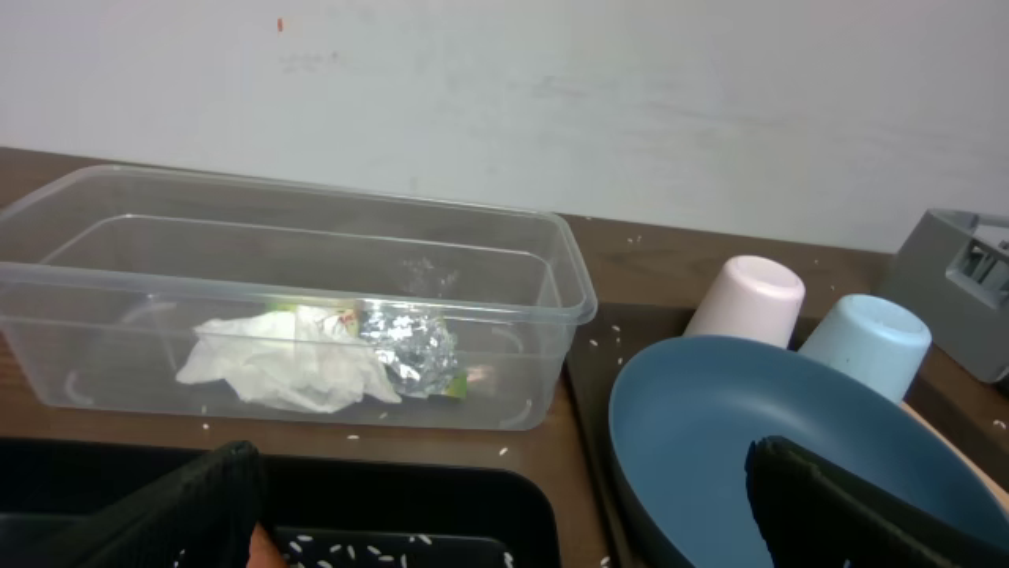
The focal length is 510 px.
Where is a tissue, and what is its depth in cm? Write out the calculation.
Pixel: (278, 363)
Edge pixels: (188, 358), (377, 358)
Size in pixels = 377 − 188 = 189 px
Real size ≈ 9.6 cm
Depth = focal length × real size / size in pixels = 510 × 9.6 / 189 = 25.9 cm
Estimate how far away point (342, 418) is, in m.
0.297
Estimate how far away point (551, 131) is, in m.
0.566
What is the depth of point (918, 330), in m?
0.329
